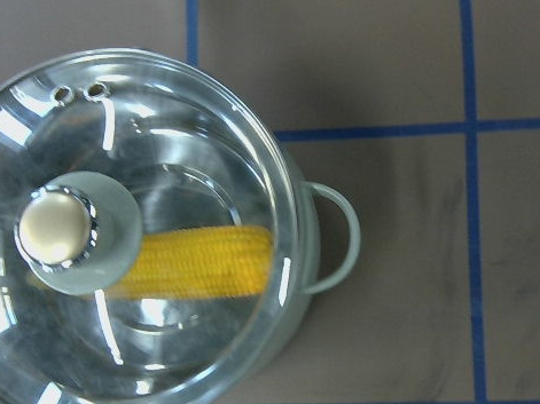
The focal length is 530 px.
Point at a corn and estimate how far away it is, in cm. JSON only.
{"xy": [209, 261], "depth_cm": 36.3}
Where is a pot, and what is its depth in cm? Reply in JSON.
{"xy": [135, 238], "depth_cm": 28.6}
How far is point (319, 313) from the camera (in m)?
0.446
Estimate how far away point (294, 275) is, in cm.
32.4
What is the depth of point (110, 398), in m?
0.346
